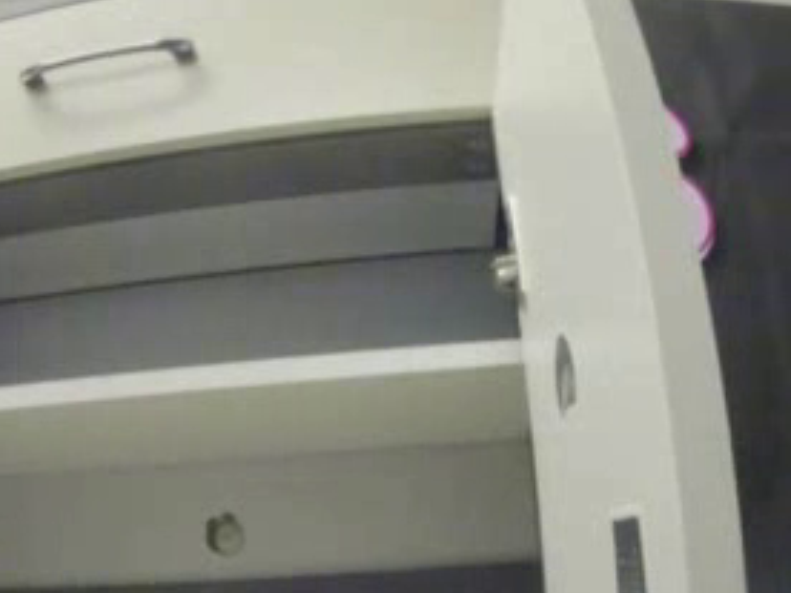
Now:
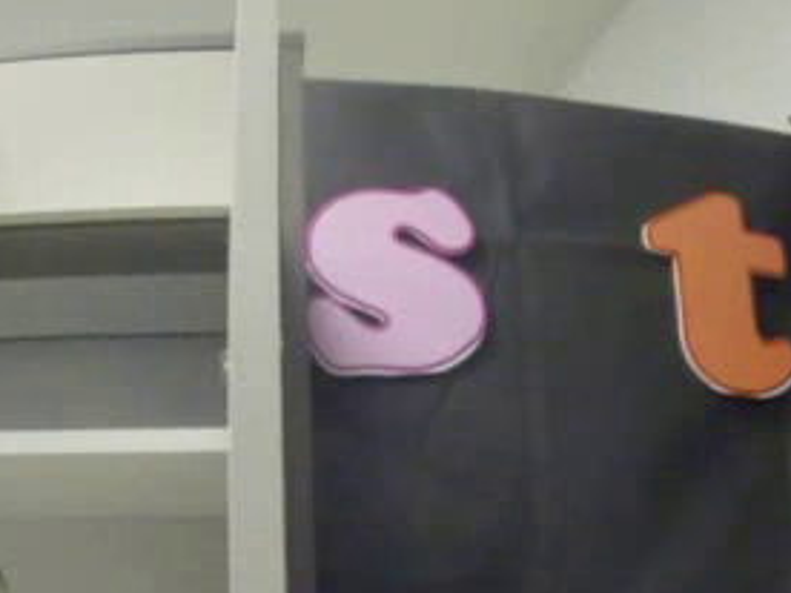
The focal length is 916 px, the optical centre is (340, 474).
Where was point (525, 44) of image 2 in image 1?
out of view
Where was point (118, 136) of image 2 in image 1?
[340, 44]
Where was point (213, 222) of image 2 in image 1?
[470, 123]
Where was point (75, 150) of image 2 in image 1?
[304, 60]
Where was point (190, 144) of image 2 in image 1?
[435, 42]
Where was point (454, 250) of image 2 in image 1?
[673, 154]
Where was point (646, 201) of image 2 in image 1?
out of view
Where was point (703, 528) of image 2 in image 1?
out of view
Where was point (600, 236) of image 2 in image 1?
out of view
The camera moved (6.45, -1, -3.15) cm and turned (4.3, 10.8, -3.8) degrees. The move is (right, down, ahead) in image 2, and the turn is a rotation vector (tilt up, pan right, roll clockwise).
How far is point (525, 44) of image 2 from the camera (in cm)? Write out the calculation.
In image 1: out of view, so can't triangulate
Depth by eye ≈ 233.5 cm
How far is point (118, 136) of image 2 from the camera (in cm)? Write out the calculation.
In image 1: (340, 44)
Lens distortion: too large to triangulate
Depth by eye ≈ 54.1 cm
